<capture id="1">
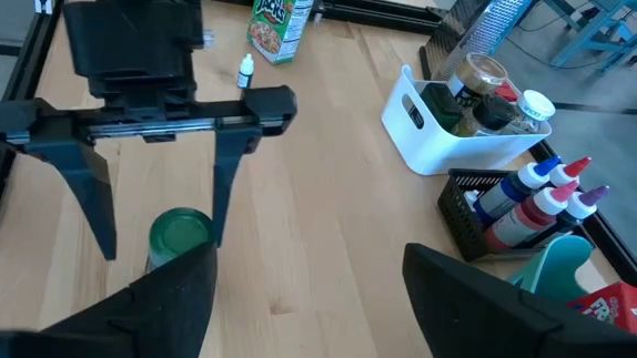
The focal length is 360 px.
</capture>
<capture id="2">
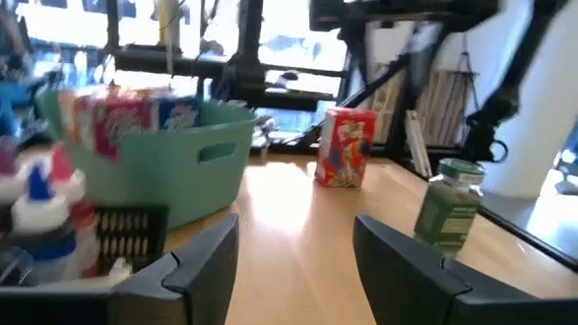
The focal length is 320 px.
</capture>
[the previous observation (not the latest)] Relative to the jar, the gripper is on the left.
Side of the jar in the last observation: right.
